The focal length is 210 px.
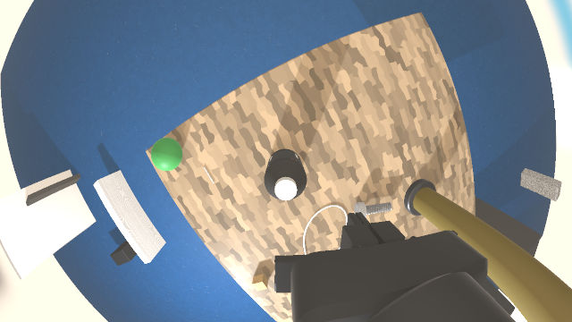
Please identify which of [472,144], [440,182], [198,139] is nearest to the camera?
[198,139]

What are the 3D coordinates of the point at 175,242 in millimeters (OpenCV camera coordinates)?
(-951, 705, 1525)

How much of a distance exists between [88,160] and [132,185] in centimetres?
62.9

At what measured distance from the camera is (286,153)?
1.174ft

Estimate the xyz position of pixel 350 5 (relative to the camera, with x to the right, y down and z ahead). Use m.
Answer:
(0.457, -1.093, 1.133)

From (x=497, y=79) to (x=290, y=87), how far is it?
2.42 metres

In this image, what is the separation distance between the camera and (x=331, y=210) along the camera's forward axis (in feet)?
1.42

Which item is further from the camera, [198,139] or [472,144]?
[472,144]

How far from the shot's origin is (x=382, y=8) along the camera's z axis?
1.13 meters

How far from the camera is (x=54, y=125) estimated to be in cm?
124.7

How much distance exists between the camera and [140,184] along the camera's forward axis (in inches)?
55.25

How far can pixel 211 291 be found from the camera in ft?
5.43

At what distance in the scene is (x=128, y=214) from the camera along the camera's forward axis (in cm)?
126.5

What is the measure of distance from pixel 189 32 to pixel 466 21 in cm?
240.9

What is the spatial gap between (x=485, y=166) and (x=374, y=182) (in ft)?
6.87

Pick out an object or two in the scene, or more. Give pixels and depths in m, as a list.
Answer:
- bolt (372, 208): 0.406 m
- block (260, 282): 0.445 m
- ball (166, 154): 0.338 m
- bottle (284, 174): 0.292 m

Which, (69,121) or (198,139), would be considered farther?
(69,121)

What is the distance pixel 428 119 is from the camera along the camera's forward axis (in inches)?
15.38
